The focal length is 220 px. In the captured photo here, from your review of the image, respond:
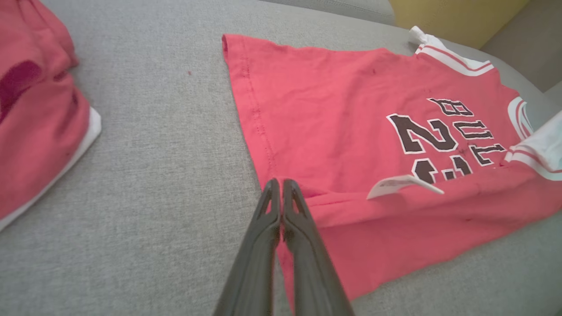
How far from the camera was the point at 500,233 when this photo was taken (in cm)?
17.6

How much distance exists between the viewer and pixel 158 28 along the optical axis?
8.09 inches

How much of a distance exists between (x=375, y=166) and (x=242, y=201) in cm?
10.6

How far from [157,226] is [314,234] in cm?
9.4

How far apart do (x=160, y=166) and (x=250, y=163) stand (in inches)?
2.23

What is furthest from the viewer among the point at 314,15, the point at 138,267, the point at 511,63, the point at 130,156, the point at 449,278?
the point at 511,63

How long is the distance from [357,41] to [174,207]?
11.58 inches

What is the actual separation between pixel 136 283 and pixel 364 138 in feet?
0.59

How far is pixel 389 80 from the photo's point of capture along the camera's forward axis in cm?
23.3

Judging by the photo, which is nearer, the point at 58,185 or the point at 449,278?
the point at 58,185

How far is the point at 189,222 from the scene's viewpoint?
123 millimetres

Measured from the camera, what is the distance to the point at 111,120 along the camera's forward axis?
142 millimetres

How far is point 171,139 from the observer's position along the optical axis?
145mm

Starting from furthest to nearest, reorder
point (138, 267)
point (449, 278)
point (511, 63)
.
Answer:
point (511, 63) > point (449, 278) > point (138, 267)

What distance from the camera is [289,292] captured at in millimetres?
115

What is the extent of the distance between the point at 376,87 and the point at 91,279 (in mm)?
262

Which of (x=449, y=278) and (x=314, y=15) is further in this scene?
(x=314, y=15)

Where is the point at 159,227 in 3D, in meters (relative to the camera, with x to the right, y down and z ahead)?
(-0.067, 0.043, 0.118)

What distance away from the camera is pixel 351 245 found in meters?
0.14

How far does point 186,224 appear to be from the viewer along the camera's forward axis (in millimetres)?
122

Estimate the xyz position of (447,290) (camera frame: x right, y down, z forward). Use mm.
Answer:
(125, 103, 151)

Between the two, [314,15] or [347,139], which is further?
[314,15]

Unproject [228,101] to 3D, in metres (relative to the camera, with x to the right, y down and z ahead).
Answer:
(-0.041, -0.040, 0.173)
